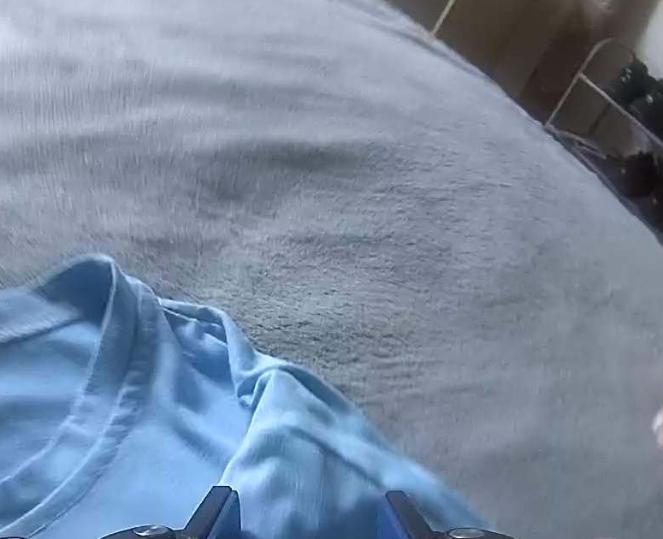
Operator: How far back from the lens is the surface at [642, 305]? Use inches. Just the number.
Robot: 17.6
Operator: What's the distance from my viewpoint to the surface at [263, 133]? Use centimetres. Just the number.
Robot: 37.5
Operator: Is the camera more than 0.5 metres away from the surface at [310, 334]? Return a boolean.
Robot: false
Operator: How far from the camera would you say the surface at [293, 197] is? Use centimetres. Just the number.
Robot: 33.8
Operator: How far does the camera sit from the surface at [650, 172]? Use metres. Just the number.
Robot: 1.344
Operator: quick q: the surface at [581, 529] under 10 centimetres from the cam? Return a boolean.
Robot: false
